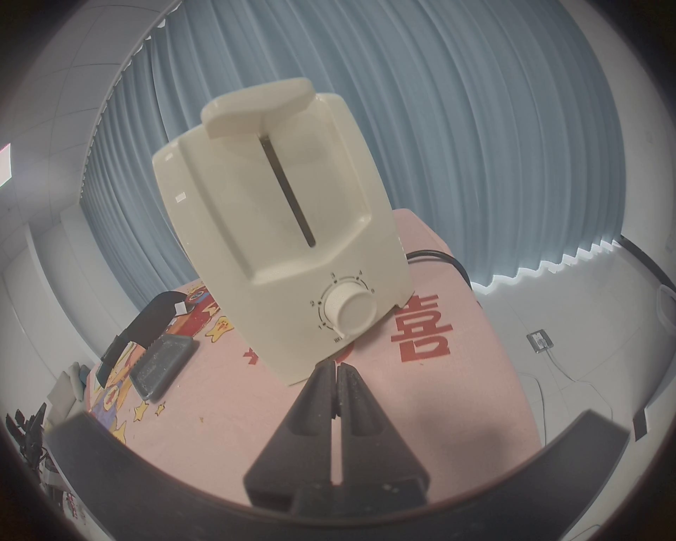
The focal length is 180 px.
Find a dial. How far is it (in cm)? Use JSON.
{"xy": [350, 310], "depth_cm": 10.0}
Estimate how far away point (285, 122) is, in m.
0.076
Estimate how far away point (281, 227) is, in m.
0.087
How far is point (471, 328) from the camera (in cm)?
10.3
